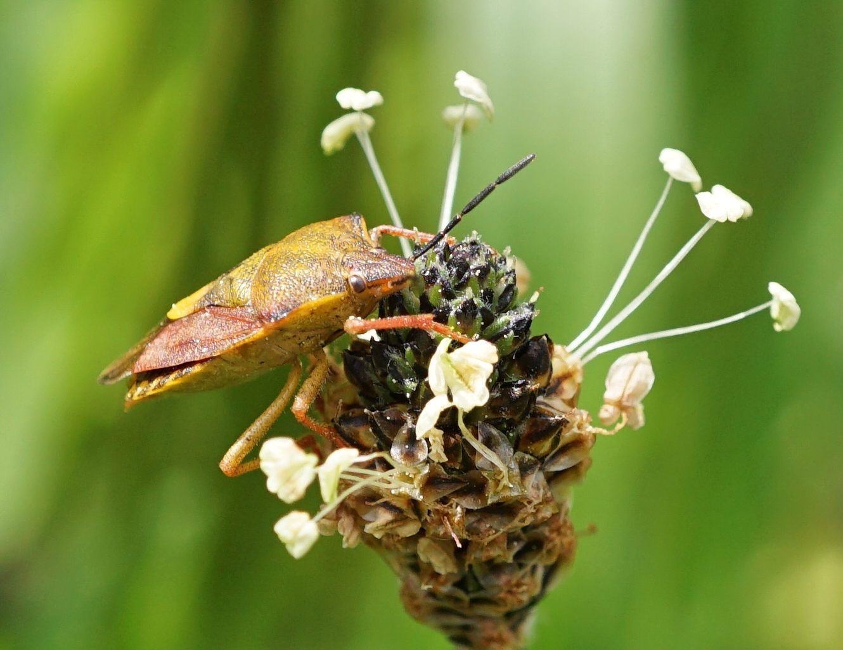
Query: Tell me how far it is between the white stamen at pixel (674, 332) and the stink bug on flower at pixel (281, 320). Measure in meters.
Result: 0.013 meters
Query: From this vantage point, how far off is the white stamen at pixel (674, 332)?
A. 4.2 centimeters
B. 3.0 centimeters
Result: A
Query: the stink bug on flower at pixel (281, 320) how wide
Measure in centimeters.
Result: 0.7 centimeters
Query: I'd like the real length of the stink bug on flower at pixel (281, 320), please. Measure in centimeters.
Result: 1.6 centimeters
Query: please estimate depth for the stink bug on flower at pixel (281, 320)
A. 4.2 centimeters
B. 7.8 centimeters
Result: A
